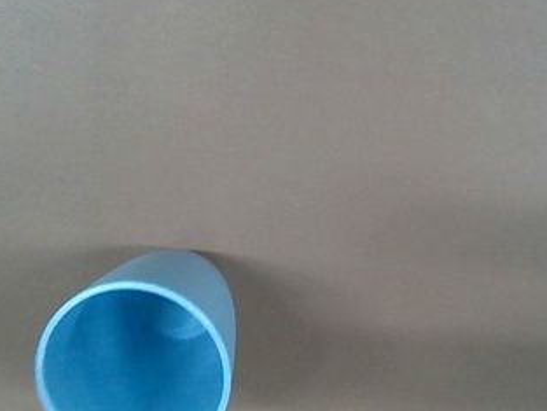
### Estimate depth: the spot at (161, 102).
Approximately 0.355 metres.

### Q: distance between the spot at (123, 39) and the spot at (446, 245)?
Approximately 0.202 metres.

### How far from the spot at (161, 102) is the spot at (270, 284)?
Approximately 0.113 metres.

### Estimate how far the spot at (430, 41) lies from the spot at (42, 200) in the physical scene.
Approximately 0.221 metres.

